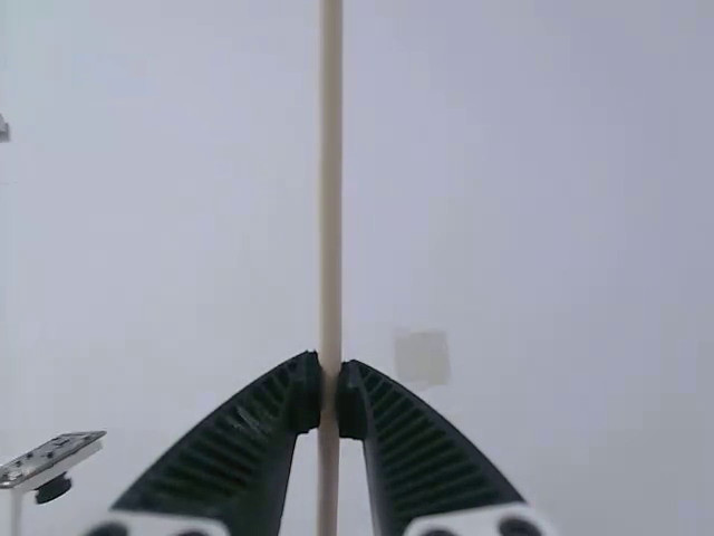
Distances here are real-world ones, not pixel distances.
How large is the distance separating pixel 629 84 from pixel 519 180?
154 millimetres

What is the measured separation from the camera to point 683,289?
0.506 metres

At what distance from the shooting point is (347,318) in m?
0.564

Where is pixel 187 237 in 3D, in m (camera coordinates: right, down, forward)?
(-0.221, -0.038, 0.613)

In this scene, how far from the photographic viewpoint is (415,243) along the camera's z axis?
0.564 m

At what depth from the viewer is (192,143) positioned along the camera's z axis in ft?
2.057

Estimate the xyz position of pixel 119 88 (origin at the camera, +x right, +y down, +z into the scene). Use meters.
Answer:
(-0.324, -0.234, 0.656)

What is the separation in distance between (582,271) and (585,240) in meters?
0.033

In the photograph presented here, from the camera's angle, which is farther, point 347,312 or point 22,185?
point 22,185

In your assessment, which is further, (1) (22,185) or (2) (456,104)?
(1) (22,185)

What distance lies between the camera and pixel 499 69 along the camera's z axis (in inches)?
22.52

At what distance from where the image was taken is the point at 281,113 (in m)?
0.610

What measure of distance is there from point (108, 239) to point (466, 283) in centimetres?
44.3

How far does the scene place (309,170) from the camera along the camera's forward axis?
59.5 centimetres

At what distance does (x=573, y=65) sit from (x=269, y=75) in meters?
0.353

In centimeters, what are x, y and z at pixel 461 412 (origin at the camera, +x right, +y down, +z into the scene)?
(9.6, 15.0, 52.6)

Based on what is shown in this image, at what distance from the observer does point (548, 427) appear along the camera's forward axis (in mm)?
508

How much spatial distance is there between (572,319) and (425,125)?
0.880 ft

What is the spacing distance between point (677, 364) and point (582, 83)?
310mm

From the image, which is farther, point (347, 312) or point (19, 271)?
point (19, 271)

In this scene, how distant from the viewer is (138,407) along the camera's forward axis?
1.940ft
